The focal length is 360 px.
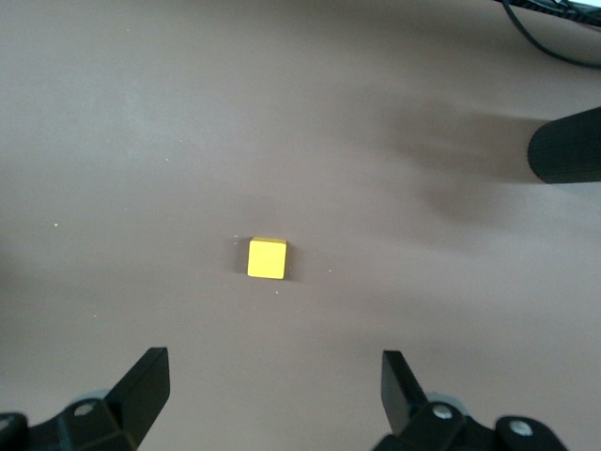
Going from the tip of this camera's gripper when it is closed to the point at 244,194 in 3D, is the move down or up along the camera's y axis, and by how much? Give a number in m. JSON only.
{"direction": "up", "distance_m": 0.108}

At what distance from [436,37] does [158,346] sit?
622 mm

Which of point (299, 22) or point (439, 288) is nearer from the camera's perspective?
point (299, 22)

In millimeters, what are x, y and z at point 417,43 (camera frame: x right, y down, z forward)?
(167, -268, 527)

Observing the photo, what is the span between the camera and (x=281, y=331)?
56.0cm

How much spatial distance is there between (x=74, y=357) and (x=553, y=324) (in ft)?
2.465

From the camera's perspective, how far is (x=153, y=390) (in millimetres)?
136

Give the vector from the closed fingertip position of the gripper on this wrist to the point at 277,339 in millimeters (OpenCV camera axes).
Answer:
(-28, 114, 397)

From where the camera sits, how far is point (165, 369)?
0.149 metres

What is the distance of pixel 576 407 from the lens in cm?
58.7

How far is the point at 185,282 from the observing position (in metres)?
0.548

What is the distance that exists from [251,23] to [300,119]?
15.3cm

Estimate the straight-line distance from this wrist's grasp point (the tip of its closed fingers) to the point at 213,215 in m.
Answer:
0.403

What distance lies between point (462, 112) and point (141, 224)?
0.506m

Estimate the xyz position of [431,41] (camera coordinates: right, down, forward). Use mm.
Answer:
(188, -271, 527)

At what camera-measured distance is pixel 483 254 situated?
559 millimetres

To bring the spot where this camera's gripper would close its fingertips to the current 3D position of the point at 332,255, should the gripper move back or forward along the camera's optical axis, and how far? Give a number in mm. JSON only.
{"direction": "forward", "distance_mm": 388}

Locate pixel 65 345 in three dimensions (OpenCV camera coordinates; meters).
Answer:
(-0.363, 0.181, 0.550)

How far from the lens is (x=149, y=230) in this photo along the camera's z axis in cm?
53.9

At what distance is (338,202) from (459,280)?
225mm

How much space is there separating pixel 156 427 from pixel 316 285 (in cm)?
34.0

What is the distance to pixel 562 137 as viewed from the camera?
46.6 centimetres

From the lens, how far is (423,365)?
1.878ft
